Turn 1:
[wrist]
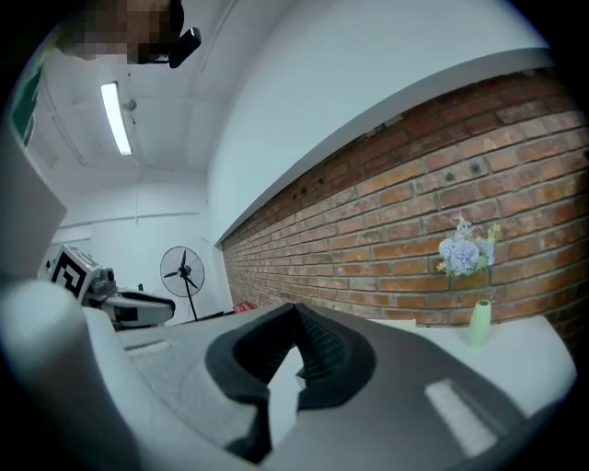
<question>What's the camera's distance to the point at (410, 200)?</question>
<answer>35 centimeters</answer>
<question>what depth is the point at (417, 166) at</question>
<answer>32 centimeters</answer>
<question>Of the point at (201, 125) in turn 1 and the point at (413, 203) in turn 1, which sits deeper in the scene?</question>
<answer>The point at (201, 125) in turn 1</answer>
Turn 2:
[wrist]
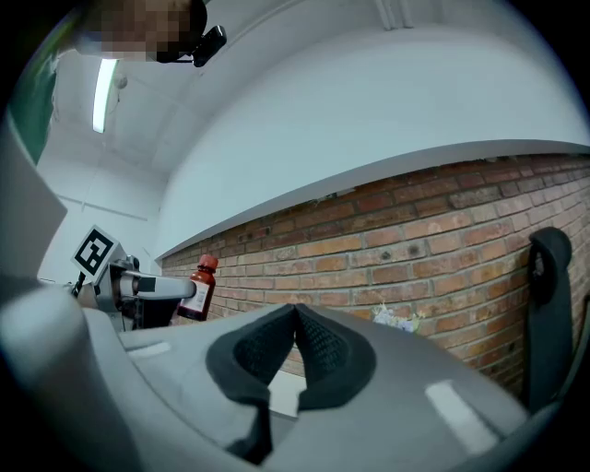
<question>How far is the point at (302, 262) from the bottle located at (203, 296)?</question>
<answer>38 centimeters</answer>
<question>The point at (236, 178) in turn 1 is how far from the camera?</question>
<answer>109 centimeters</answer>
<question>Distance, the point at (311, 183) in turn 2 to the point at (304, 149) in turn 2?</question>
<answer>14 centimeters</answer>
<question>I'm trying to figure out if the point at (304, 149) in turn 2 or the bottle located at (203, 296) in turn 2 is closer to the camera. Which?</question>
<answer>The bottle located at (203, 296) in turn 2</answer>
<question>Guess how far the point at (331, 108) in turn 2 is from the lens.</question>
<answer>41 centimeters</answer>
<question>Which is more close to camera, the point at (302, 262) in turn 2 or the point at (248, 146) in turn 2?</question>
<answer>The point at (302, 262) in turn 2</answer>
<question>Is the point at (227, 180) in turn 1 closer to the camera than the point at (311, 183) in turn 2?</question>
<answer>No</answer>
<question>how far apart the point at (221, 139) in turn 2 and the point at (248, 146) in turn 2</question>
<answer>50 centimeters</answer>
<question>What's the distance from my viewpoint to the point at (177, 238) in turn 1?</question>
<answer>217 centimeters</answer>
